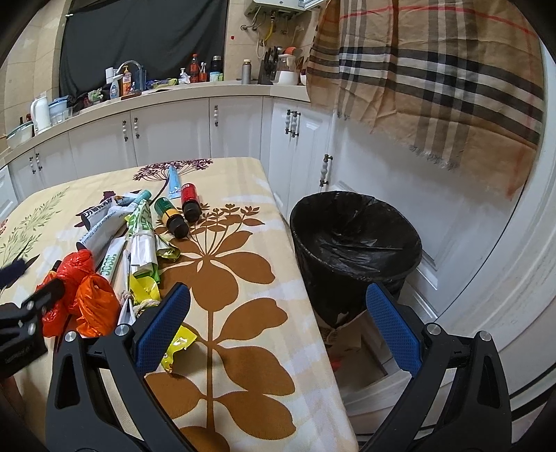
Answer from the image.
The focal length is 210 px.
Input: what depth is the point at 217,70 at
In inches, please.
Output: About 50.9 inches from the camera.
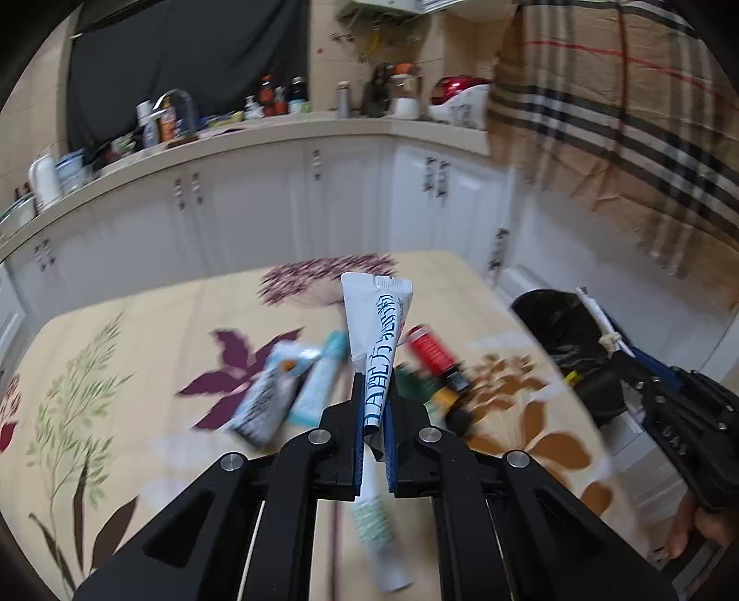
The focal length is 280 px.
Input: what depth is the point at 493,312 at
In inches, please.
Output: About 11.5 inches from the camera.
